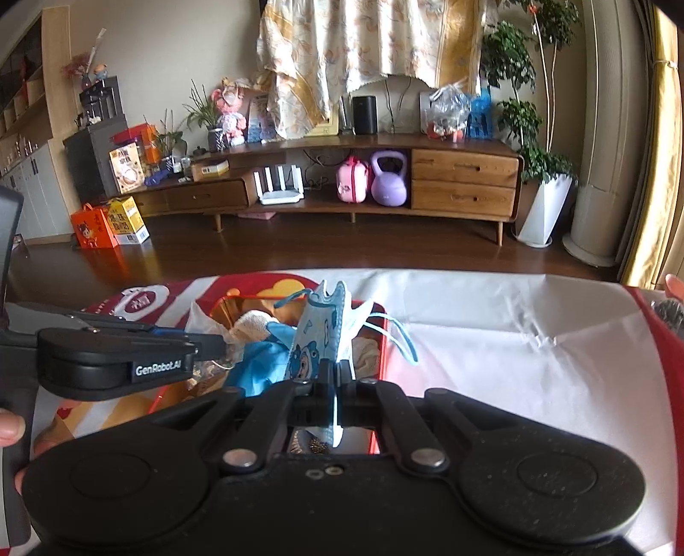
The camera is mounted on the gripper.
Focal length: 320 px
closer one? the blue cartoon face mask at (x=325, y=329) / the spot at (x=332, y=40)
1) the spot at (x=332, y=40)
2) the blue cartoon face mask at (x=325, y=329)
2) the blue cartoon face mask at (x=325, y=329)
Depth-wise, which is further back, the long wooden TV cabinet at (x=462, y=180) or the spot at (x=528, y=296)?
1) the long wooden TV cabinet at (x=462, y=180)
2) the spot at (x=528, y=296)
1) the long wooden TV cabinet at (x=462, y=180)
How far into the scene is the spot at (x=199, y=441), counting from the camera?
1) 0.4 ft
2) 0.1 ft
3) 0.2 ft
3) 0.2 ft
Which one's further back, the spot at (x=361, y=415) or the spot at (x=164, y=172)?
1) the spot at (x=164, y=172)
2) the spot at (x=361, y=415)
1) the spot at (x=164, y=172)
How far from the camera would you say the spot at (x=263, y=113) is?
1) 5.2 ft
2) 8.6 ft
1) 5.2 ft
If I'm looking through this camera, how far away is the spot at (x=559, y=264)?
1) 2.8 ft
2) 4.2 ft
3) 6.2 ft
2) 4.2 ft
